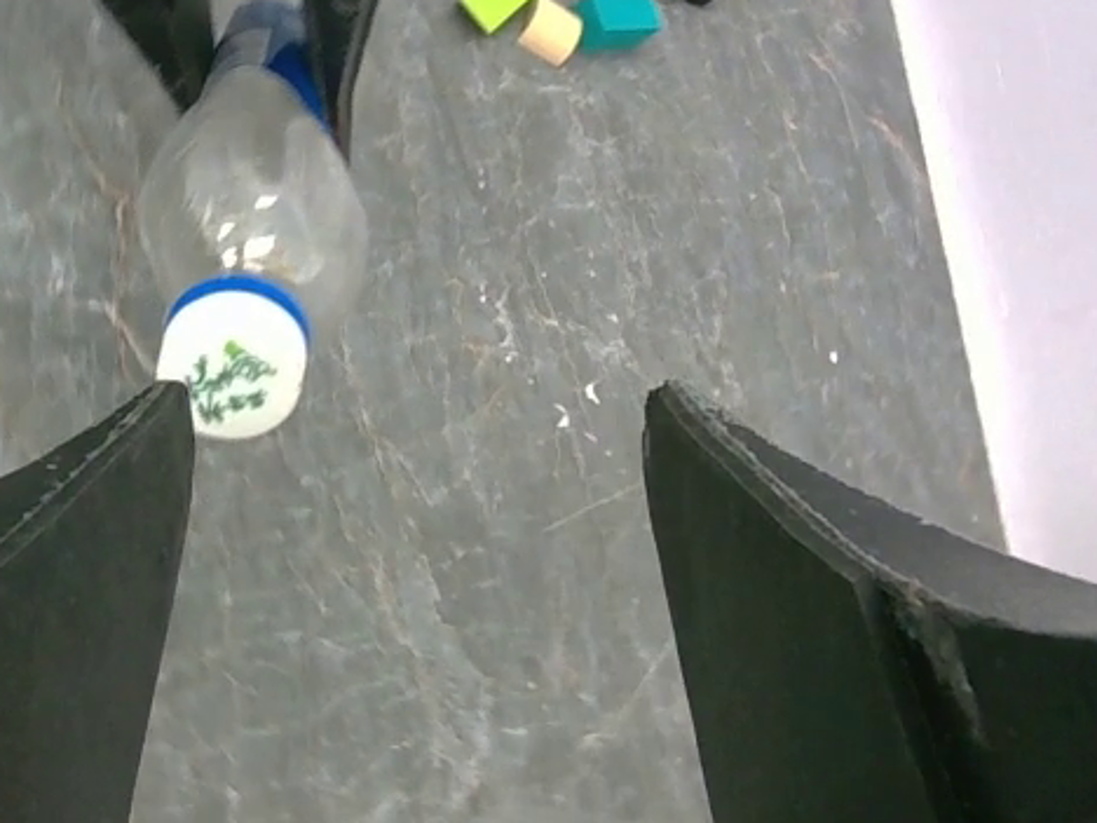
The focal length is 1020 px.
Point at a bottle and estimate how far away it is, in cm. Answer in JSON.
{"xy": [249, 209], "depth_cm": 23.4}
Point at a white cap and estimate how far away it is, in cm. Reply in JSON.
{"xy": [237, 327], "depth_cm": 20.1}
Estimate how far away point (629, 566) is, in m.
0.49
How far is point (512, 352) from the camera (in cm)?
49.0
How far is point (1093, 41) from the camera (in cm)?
68.7
